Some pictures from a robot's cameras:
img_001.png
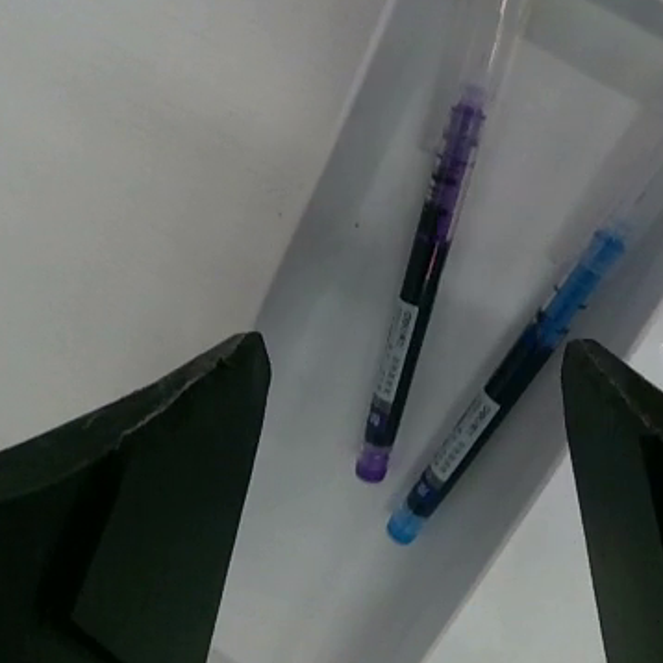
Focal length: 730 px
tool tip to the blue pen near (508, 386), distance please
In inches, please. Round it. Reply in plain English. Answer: Straight-line range from the fingertips to the blue pen near (508, 386): 2 in.
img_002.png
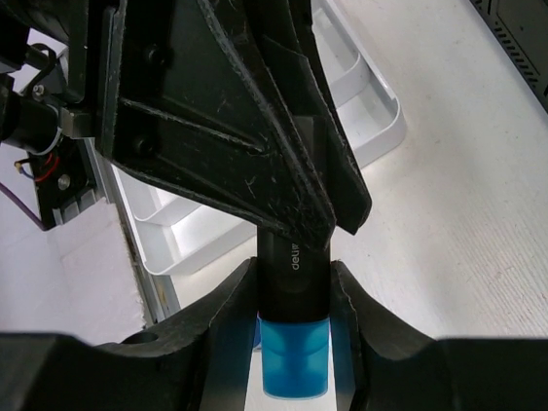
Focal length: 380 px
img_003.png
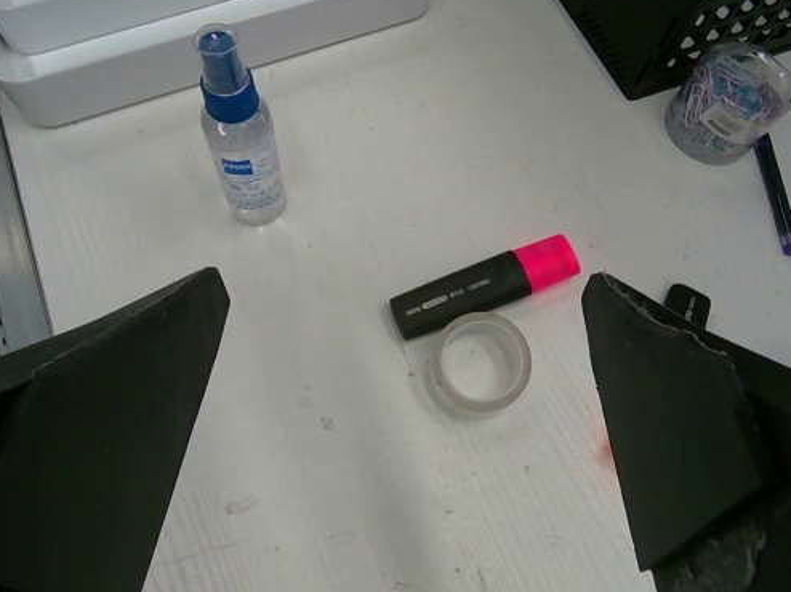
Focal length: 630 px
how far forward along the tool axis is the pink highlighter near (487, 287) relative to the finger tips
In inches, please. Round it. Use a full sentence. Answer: The forward distance from the fingertips along the gripper's axis to the pink highlighter near (487, 287) is 4 in.
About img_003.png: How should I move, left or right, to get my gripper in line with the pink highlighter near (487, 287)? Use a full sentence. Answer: To grasp the pink highlighter near (487, 287), the jaws have to slide right.
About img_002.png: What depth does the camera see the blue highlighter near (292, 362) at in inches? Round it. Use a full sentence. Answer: Seen from the camera, the blue highlighter near (292, 362) lies at a depth of 5 in.
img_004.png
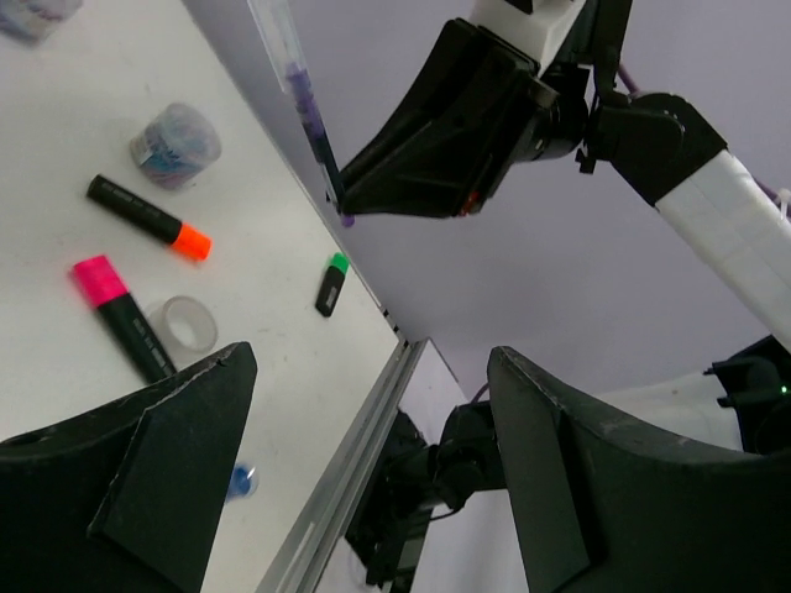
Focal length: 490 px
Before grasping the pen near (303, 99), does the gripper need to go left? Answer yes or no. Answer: yes
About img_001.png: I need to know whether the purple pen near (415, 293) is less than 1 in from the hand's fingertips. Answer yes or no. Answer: no
